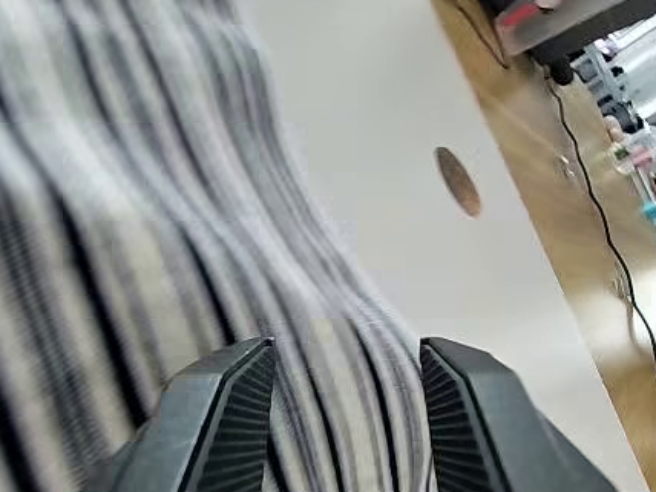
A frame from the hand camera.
the striped cloth at column 49, row 235 depth value:
9.8 cm
pixel column 316, row 230 depth value:
16.5 cm
pixel column 42, row 258 depth value:
9.5 cm
pixel column 569, row 452 depth value:
5.6 cm
